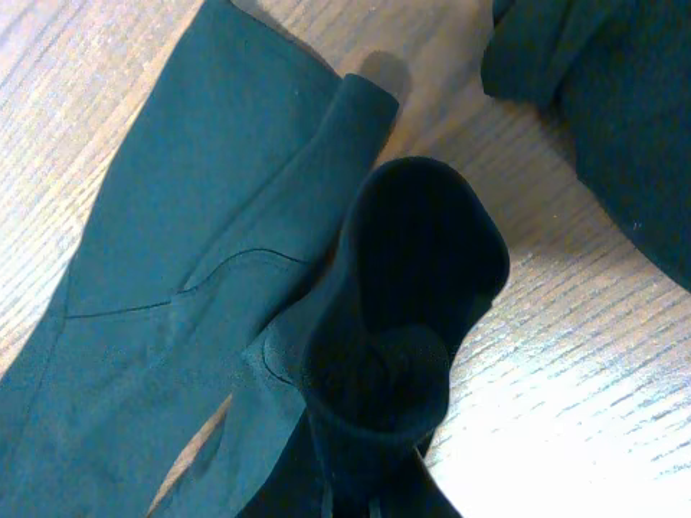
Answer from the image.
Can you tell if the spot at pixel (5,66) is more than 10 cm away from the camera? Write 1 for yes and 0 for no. 1
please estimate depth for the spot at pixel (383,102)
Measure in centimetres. 18.7 cm
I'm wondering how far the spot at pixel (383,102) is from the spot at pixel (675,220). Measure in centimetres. 11.0 cm
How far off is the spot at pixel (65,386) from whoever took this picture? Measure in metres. 0.269 m
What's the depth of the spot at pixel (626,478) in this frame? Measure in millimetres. 156 mm
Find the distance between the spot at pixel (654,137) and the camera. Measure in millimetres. 132 mm
